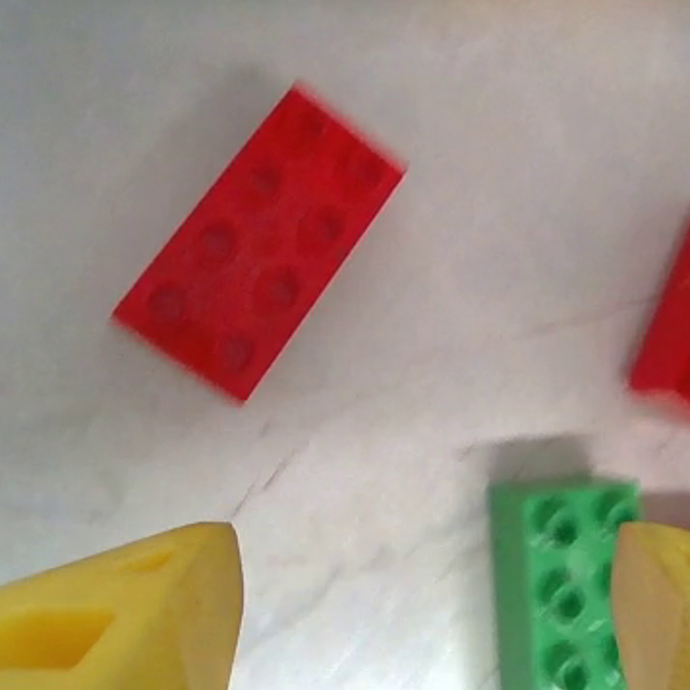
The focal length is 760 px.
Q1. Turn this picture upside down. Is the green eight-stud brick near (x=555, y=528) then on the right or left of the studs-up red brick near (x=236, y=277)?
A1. Left.

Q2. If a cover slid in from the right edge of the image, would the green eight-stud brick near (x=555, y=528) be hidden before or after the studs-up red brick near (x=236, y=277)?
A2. Before.

